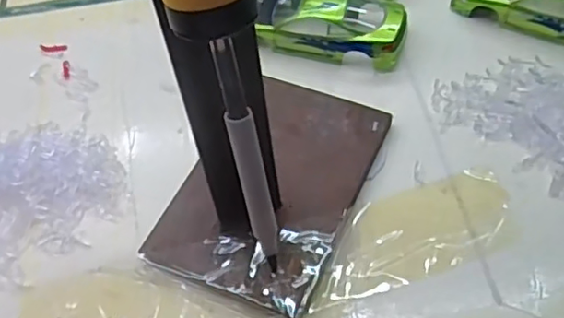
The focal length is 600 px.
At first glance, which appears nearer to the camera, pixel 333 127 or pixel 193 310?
pixel 193 310

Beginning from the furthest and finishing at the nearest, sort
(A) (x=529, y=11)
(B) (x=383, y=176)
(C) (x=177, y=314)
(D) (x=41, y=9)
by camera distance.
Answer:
(D) (x=41, y=9), (A) (x=529, y=11), (B) (x=383, y=176), (C) (x=177, y=314)

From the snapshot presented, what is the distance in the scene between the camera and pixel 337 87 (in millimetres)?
417

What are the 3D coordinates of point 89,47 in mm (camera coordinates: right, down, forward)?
(-146, -85, 452)

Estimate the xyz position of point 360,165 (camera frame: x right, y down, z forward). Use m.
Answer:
(0.048, 0.004, 0.366)

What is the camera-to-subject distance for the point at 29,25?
0.47 m

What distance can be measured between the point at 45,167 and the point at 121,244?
75 millimetres

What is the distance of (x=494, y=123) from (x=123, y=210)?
0.24 m

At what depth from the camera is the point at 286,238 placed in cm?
34.3

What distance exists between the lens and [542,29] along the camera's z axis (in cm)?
41.8

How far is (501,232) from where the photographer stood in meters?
0.35

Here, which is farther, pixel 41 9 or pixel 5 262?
pixel 41 9

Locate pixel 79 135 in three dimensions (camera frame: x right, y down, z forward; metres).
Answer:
(-0.137, -0.016, 0.406)

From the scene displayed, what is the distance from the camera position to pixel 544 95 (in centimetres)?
39.2

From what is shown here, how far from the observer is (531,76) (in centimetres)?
40.3

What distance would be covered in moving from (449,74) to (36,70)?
30.1 centimetres

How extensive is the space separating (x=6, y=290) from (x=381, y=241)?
21.9 centimetres

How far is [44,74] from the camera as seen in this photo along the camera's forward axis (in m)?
0.44

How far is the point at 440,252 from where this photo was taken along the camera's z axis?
0.34 meters

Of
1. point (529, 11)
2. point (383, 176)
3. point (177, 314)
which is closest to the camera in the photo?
point (177, 314)

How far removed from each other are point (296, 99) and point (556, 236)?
17.8 centimetres

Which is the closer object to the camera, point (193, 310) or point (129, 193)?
point (193, 310)
